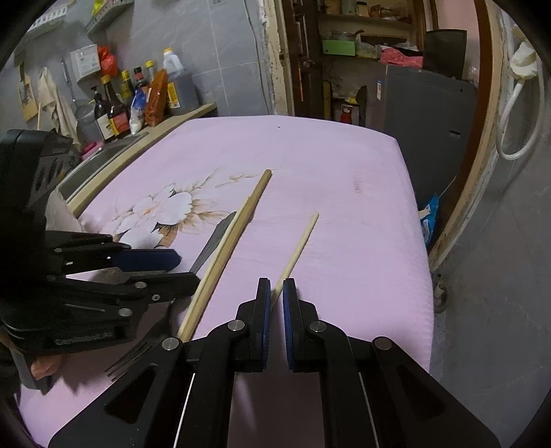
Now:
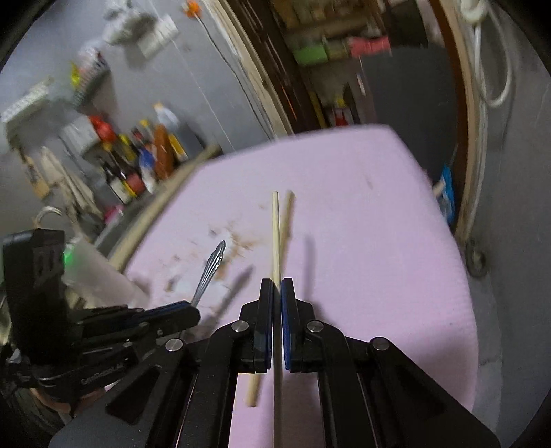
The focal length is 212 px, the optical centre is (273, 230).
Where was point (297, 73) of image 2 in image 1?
[319, 59]
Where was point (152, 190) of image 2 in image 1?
[135, 133]
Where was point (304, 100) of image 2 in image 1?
[317, 87]
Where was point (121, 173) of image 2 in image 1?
[110, 109]
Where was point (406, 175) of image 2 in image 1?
[399, 193]
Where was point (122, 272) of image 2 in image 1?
[78, 213]
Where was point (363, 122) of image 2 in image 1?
[368, 126]
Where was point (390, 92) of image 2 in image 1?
[405, 107]
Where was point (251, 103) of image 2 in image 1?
[261, 71]
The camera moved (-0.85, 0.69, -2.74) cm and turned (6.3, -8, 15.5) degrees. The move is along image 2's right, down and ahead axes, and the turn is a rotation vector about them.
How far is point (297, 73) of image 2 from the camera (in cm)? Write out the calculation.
In image 1: (319, 59)
Lens distortion: too large to triangulate
Estimated depth ≈ 116.8 cm
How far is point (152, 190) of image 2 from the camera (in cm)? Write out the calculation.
In image 1: (135, 133)
Lens distortion: too large to triangulate
Estimated depth ≈ 67.6 cm
